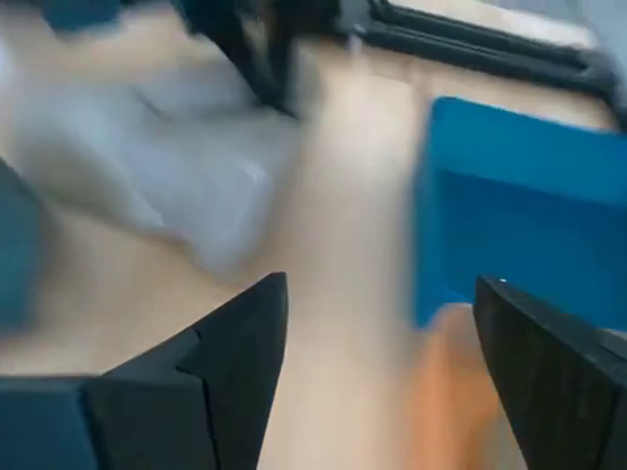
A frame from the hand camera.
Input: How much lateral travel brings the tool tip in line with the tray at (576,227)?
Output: 7.6 inches to the right
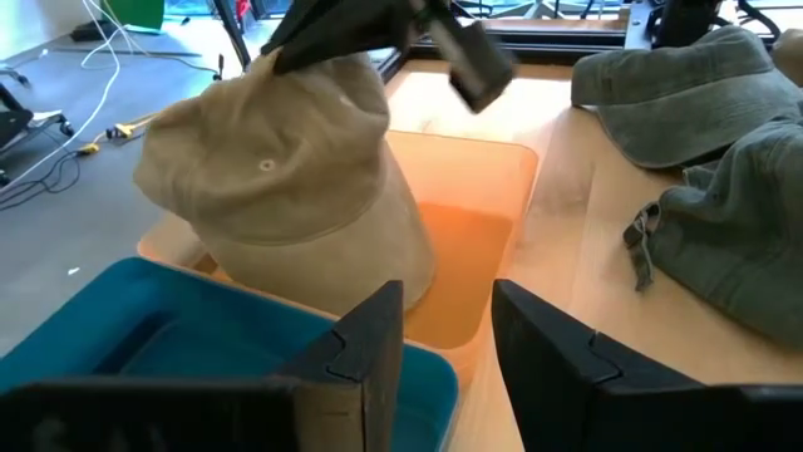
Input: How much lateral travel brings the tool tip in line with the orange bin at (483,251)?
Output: 2.1 inches to the right
